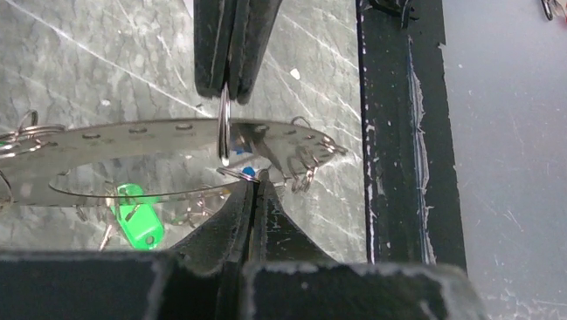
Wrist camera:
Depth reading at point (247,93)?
8.3 centimeters.
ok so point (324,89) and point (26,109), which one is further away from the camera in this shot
Point (324,89).
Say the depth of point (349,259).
32.6 centimeters.
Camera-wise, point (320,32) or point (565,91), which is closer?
Point (320,32).
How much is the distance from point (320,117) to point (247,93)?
26.2 centimeters.
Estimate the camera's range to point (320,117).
34.1 centimeters.
